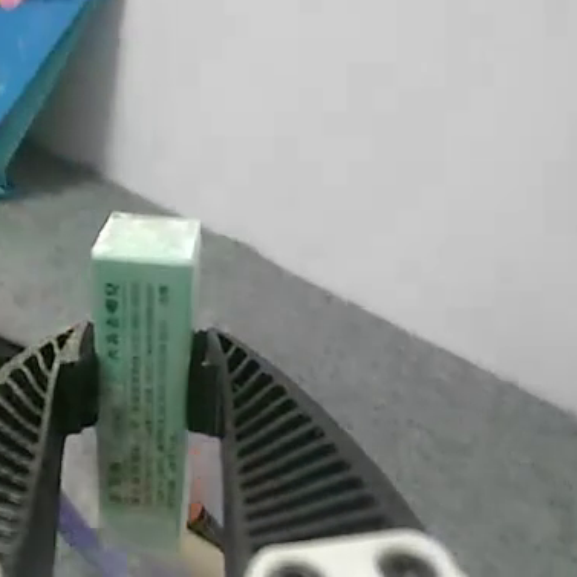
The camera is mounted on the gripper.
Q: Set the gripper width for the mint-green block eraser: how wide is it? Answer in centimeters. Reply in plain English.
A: Best guess: 1.5 cm.
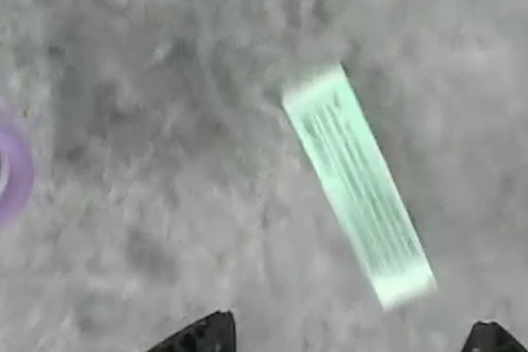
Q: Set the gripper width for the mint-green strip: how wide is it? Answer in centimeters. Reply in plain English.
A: Best guess: 1.8 cm.
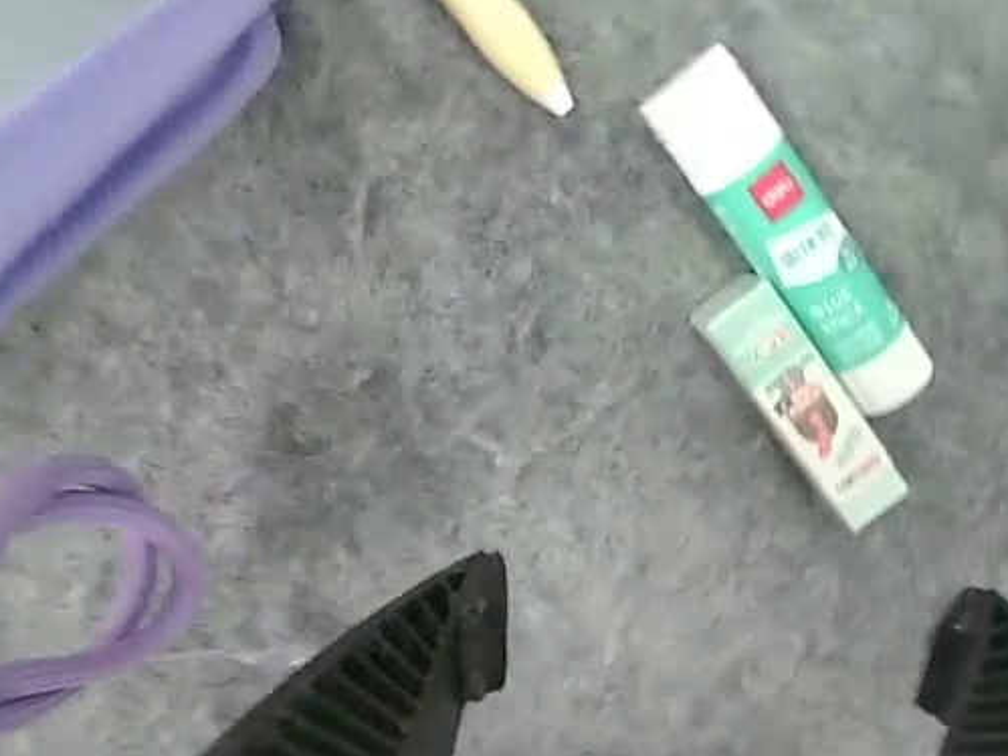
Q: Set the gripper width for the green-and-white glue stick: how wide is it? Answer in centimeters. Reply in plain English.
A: Best guess: 1.9 cm.
